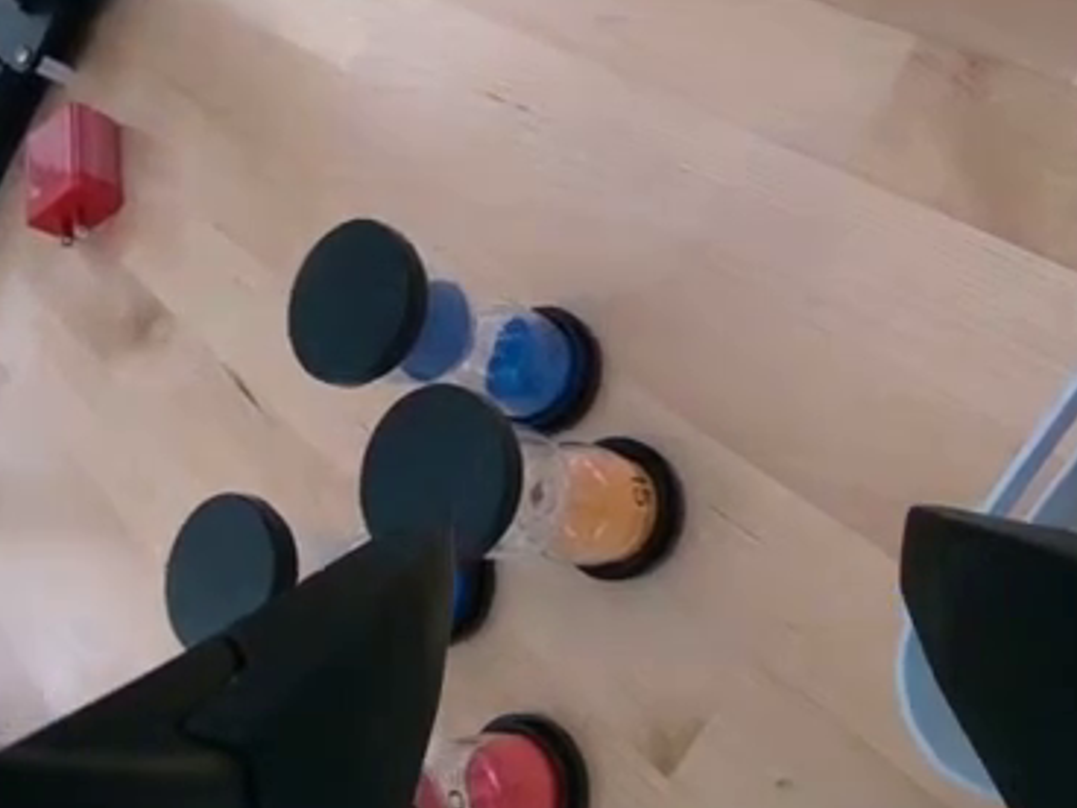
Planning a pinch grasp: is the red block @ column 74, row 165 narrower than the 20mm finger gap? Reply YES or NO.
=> NO
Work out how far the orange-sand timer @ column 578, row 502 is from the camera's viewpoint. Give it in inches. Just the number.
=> 10.6
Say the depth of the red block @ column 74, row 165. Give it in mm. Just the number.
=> 487
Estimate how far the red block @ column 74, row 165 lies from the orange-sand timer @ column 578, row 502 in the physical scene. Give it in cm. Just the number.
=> 37.4
